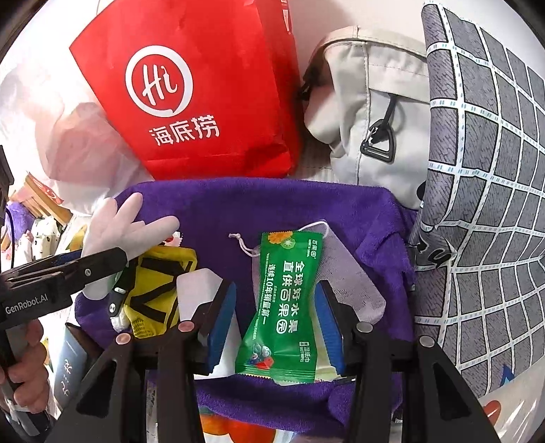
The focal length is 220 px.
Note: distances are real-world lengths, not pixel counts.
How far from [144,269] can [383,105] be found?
0.277 meters

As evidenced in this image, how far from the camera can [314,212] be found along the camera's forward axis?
0.210m

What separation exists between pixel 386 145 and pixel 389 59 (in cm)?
8.0

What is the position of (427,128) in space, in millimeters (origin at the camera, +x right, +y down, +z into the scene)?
(129, -79, 136)

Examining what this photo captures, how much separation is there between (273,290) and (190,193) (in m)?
0.154

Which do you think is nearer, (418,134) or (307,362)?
(307,362)

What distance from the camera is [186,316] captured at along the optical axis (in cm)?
13.3

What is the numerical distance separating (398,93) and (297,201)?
141mm

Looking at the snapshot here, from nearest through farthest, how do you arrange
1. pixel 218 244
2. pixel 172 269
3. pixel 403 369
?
pixel 403 369 < pixel 172 269 < pixel 218 244

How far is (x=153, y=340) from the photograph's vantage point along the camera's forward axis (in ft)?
0.224

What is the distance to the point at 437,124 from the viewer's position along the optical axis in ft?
0.322

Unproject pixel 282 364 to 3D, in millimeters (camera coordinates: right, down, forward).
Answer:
(6, 91, 117)

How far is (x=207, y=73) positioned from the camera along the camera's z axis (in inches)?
5.92

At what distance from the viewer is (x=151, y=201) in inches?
10.07

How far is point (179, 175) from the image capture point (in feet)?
0.899

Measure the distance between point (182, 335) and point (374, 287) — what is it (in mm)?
124

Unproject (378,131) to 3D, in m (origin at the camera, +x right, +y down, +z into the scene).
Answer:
(0.094, -0.082, 0.167)

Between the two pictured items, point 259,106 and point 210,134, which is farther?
point 210,134

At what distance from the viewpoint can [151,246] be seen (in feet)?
0.575

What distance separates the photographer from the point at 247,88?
6.38 inches

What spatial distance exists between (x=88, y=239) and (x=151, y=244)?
6.2 centimetres

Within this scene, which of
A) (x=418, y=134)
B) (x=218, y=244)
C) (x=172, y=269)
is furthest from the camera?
(x=218, y=244)

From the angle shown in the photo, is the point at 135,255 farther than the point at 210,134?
No
